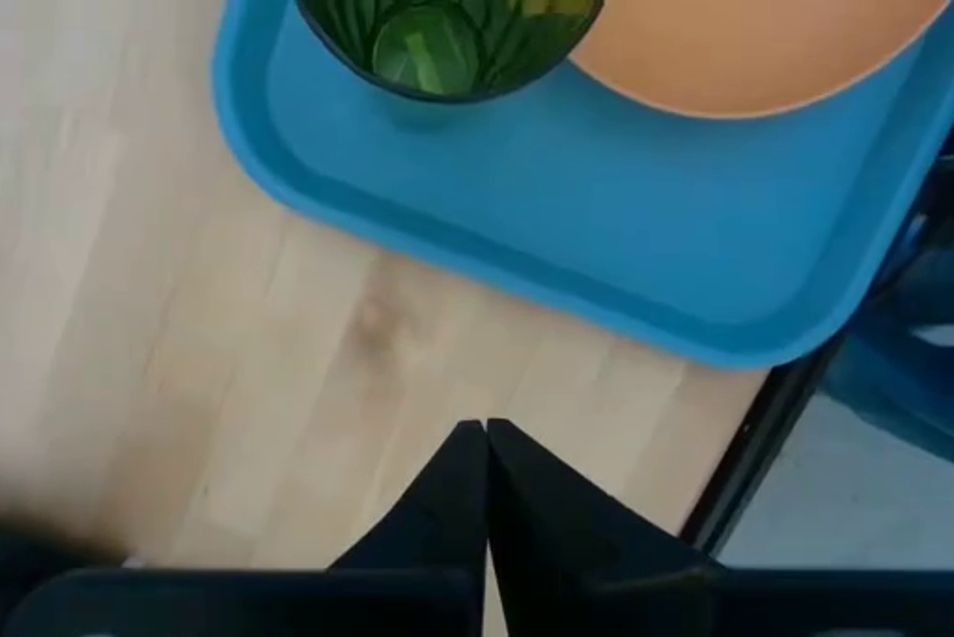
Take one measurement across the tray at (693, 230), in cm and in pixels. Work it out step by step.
Real size ~ 35.1 cm
Edges: (260, 184), (919, 184)
Apparent size = 919 - 260 = 659 px
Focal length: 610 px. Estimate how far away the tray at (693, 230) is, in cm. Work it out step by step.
Distance = focal length * real size / apparent size = 610 * 35.1 / 659 = 32.5 cm
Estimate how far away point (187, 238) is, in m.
0.325
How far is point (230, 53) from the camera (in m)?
0.290
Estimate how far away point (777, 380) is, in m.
0.364
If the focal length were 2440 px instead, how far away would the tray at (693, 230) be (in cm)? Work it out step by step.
Distance = focal length * real size / apparent size = 2440 * 35.1 / 659 = 130.0 cm
